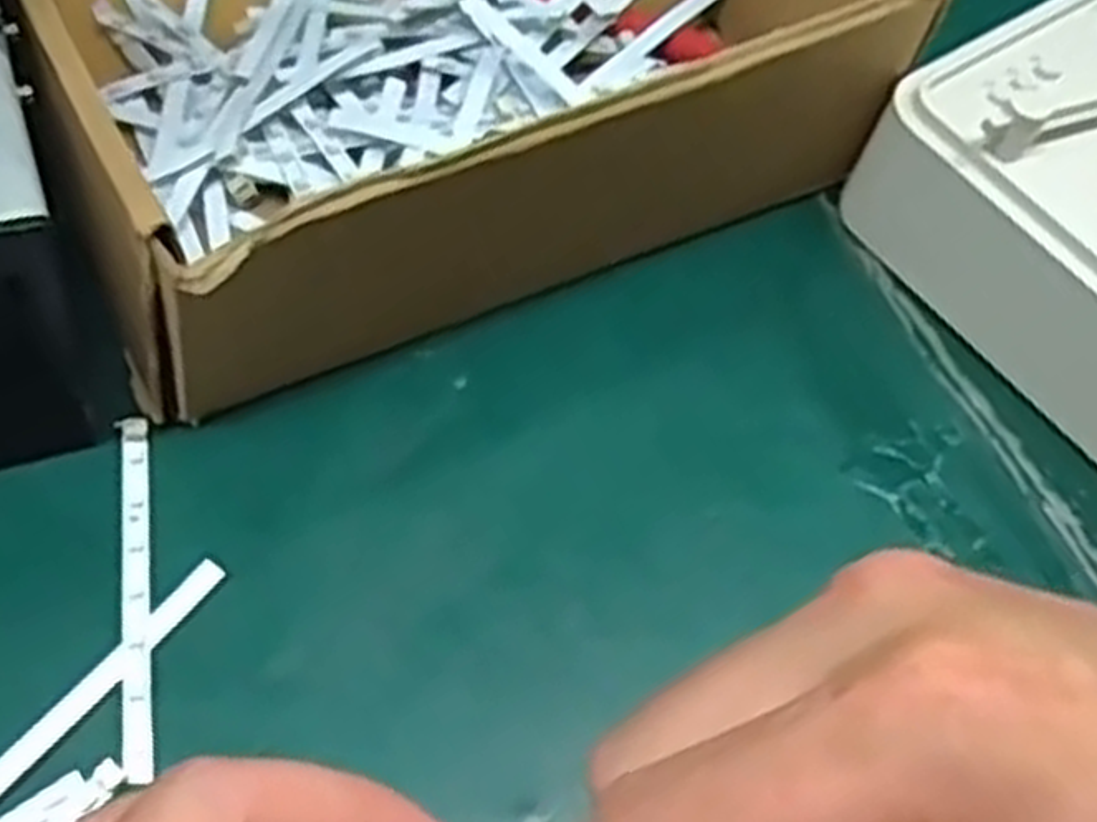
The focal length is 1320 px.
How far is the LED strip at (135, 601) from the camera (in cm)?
29.5
